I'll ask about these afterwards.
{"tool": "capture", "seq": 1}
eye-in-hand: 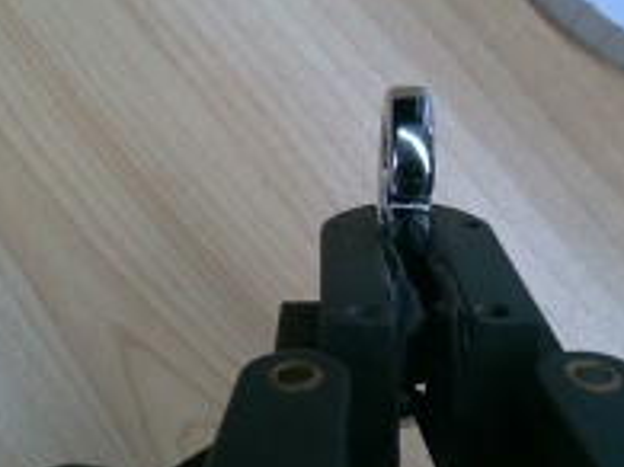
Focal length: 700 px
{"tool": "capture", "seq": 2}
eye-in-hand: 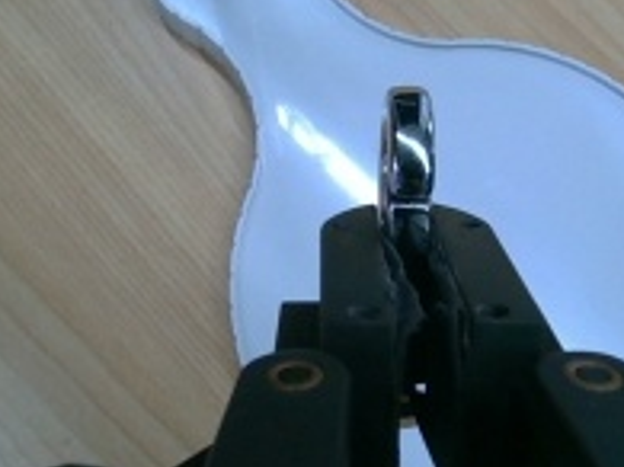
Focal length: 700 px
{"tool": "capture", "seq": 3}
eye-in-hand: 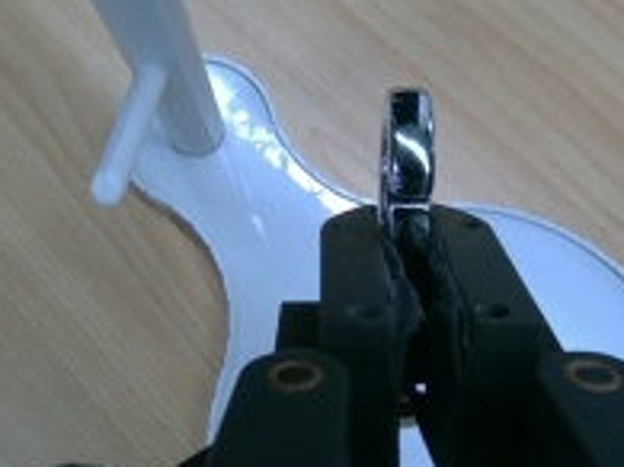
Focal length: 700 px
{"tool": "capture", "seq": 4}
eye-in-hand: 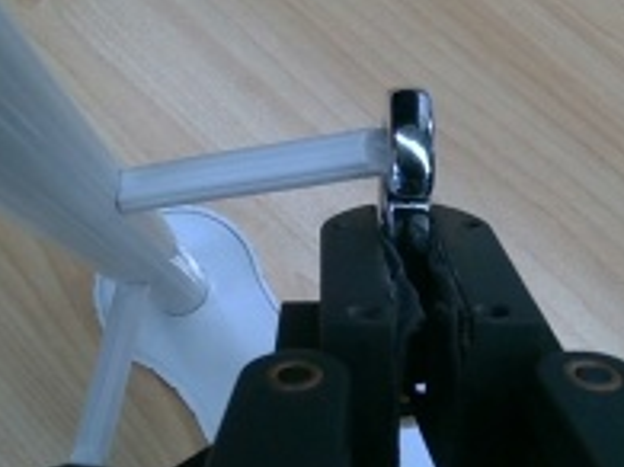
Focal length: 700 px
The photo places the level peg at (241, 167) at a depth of 9.0 cm.
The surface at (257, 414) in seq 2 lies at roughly 6.7 cm from the camera.
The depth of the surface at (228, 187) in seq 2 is 24.5 cm.
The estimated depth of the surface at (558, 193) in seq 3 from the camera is 26.0 cm.
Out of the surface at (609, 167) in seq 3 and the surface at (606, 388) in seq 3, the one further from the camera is the surface at (609, 167) in seq 3.
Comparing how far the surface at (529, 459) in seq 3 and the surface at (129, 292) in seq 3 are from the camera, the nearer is the surface at (529, 459) in seq 3.
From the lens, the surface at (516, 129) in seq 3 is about 26.5 cm away.
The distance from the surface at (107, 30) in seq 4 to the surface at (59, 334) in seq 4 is 12.1 cm.
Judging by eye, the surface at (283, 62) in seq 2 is 24.1 cm from the camera.
